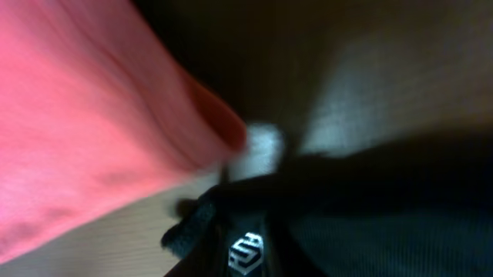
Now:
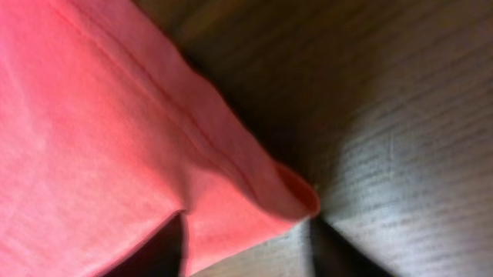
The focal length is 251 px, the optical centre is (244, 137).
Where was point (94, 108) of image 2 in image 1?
out of view
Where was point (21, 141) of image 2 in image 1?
out of view
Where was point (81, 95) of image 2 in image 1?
out of view
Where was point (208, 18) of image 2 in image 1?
out of view
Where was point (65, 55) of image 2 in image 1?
out of view
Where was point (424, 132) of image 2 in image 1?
[386, 55]
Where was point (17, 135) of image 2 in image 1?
out of view
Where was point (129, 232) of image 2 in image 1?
[12, 164]
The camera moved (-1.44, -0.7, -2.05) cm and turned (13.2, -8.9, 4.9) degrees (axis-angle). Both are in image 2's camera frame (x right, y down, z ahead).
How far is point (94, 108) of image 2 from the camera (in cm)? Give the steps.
Same point in image 1: out of view, so can't triangulate
Estimated depth ≈ 9.0 cm
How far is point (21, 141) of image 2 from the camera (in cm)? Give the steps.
Same point in image 1: out of view, so can't triangulate
Estimated depth ≈ 10.5 cm
